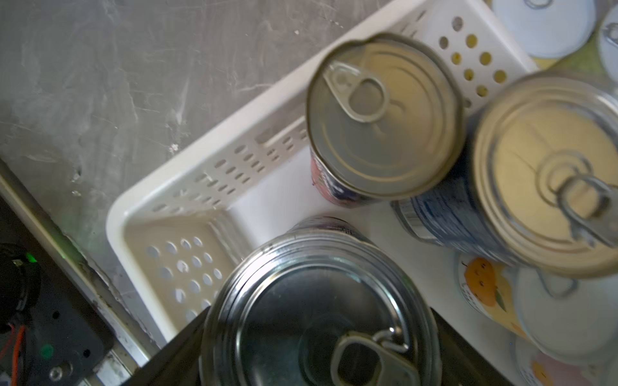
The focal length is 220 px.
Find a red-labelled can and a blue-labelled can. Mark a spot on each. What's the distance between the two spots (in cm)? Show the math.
Red-labelled can: pixel (385, 113), depth ≈ 10.1 cm
Blue-labelled can: pixel (548, 174), depth ≈ 9.8 cm
Offset in the image plane ≈ 7.7 cm
Depth offset = 10.1 - 9.8 = 0.3 cm
Straight-line distance = √(offset in the image plane² + depth offset²) = √(7.7² + 0.3²) = 7.7 cm
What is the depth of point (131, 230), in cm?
12.6
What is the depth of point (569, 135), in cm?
9.9
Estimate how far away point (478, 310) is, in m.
0.183
